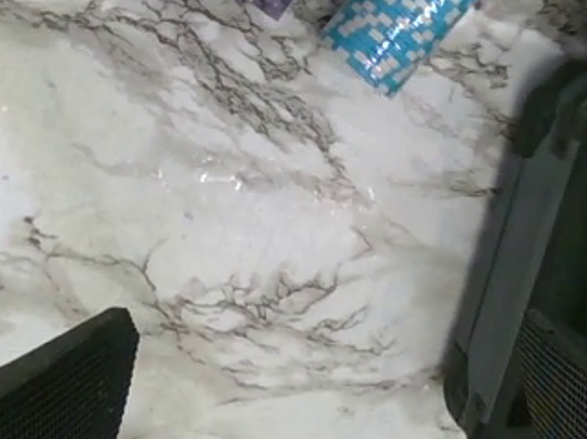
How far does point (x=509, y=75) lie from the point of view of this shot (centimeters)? Approx. 33.8 cm
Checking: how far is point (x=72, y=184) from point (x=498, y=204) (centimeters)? Approx. 20.6 cm
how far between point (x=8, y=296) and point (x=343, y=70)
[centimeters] Approx. 17.7 cm
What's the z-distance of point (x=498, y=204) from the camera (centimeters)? Approx. 36.3 cm
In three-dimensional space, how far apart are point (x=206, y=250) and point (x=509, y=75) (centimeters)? Approx. 16.7 cm
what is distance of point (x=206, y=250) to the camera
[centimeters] Approx. 33.8 cm
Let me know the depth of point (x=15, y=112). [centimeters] Approx. 28.9 cm
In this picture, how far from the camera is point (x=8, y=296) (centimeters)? Approx. 32.3 cm
